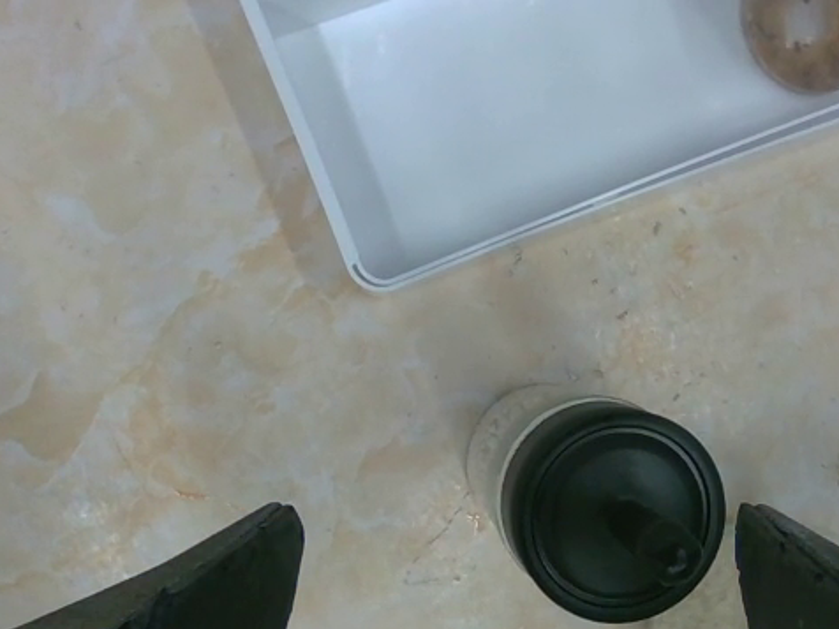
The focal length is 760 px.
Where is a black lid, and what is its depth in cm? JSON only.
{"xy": [614, 497], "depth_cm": 21.2}
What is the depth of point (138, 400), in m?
0.291
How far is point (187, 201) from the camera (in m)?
0.287
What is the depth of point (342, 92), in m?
0.290
